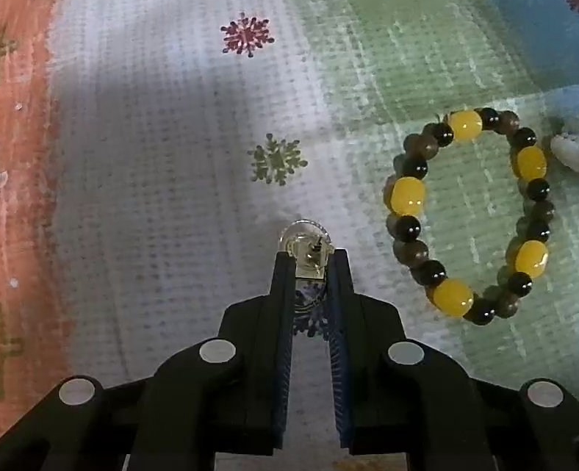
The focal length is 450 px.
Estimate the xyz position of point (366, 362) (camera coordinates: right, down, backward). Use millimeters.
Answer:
(14, 25, -84)

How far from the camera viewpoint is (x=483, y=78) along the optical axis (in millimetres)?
180

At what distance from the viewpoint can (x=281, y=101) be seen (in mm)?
175

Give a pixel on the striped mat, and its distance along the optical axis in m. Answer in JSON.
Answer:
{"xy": [170, 26], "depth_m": 0.184}

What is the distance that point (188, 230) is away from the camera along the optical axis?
0.521 ft

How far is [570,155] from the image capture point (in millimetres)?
165

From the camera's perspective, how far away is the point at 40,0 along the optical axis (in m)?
0.188

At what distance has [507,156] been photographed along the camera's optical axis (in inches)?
6.70

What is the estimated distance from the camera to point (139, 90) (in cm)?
17.4

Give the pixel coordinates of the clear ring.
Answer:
(306,243)

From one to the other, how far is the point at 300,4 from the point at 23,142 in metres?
0.140

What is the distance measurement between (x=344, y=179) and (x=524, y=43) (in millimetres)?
121

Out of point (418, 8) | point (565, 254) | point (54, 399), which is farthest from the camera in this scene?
point (418, 8)

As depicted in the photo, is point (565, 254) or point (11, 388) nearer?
point (11, 388)

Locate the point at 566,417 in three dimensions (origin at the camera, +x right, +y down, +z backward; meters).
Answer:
(0.046, 0.033, -0.062)

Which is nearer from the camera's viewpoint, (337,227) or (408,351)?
(408,351)

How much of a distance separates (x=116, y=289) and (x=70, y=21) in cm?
13.4

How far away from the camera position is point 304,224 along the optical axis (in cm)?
15.4

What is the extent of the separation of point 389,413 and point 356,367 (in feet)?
0.038
